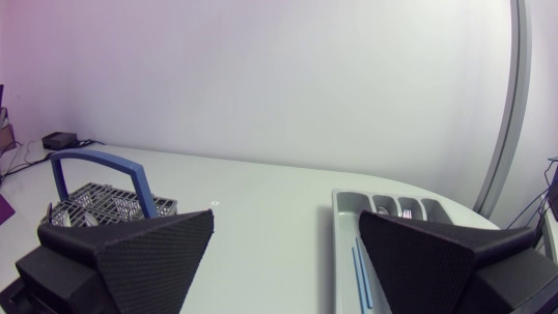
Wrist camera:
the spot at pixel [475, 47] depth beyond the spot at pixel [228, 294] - 23.0 centimeters
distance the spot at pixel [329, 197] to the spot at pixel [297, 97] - 31.5 centimeters
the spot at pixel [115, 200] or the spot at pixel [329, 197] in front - The spot at pixel [115, 200]
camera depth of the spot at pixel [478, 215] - 50.5 centimeters
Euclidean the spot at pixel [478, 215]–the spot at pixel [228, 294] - 70.4 centimeters
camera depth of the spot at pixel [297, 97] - 70.6 centimeters
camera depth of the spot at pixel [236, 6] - 61.2 centimeters
